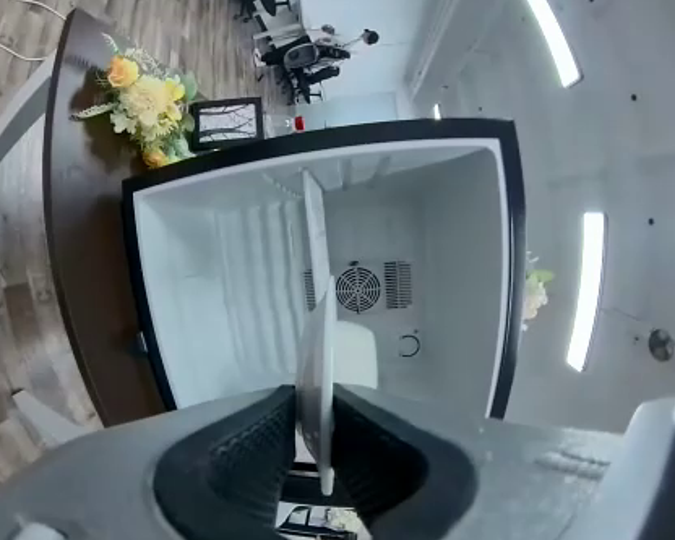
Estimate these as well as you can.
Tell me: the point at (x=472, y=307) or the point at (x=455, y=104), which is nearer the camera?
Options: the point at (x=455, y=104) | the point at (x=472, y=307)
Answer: the point at (x=472, y=307)
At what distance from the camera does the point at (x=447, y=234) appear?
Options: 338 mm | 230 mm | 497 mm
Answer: 338 mm
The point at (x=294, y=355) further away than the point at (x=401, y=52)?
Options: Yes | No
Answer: No
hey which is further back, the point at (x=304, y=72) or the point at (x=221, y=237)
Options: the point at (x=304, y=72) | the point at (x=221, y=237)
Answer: the point at (x=304, y=72)
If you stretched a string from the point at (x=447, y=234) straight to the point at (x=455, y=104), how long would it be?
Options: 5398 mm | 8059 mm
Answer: 5398 mm
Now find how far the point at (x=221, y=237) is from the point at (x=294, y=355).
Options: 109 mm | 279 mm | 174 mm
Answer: 279 mm
